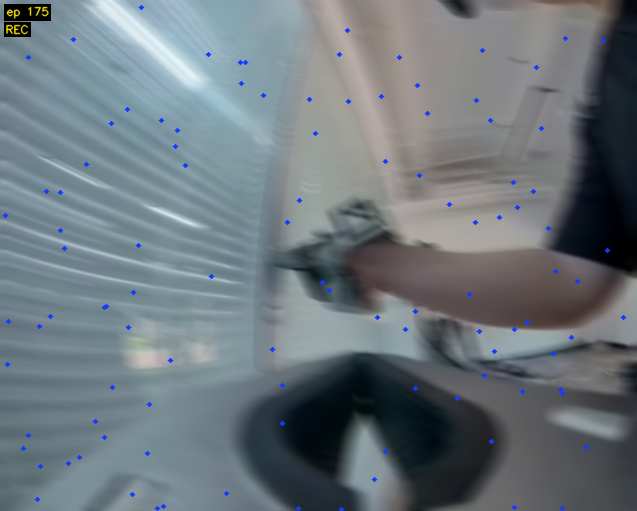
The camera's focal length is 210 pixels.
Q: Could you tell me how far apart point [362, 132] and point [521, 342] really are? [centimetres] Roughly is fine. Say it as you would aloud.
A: three hundred fifty-five centimetres
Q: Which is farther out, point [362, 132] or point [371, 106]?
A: point [371, 106]
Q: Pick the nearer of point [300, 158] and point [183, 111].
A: point [183, 111]
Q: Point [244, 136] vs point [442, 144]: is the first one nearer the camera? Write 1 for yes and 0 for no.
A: 1
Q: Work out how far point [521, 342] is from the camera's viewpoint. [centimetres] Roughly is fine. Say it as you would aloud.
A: two hundred twenty-three centimetres
